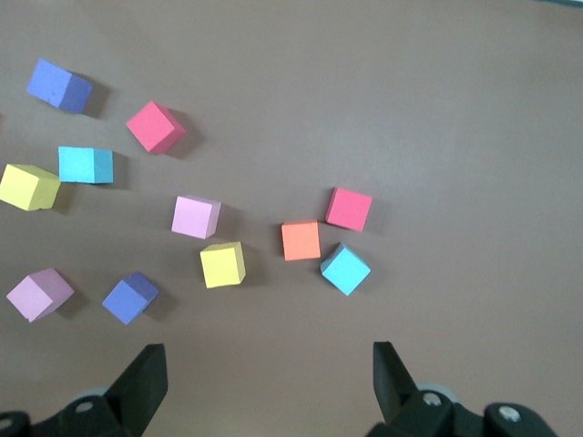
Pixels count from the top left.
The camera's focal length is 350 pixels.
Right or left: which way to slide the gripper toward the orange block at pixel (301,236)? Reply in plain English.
For alignment with the orange block at pixel (301,236), the direction of travel is right.
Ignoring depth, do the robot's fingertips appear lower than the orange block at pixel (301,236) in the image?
Yes.
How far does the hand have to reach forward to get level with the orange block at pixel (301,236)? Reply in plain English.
For the fingertips to be even with the orange block at pixel (301,236), the arm must advance 41.1 cm.
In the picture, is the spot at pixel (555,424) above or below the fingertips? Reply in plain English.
The spot at pixel (555,424) appears below the fingertips in the picture.
